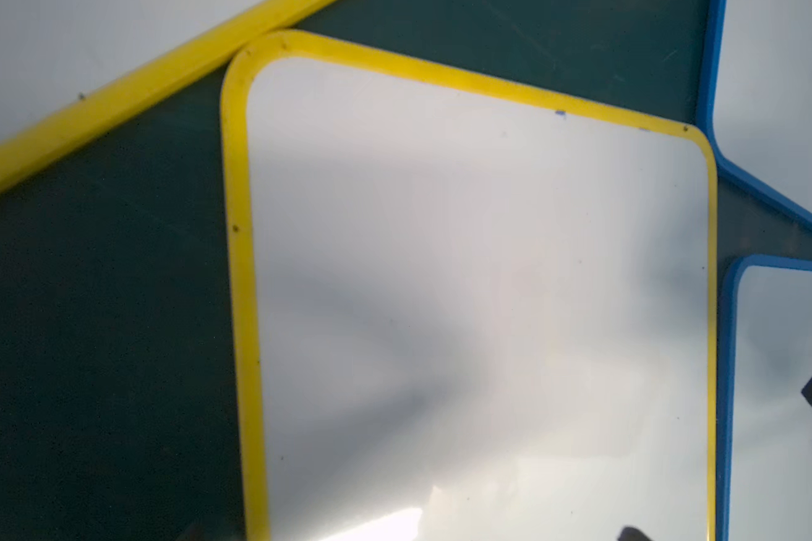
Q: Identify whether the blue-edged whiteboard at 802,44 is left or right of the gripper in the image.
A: right
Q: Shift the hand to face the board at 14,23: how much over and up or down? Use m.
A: left: 0.081 meters, up: 0.096 meters
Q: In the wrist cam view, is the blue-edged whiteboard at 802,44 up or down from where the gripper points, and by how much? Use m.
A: up: 0.100 meters
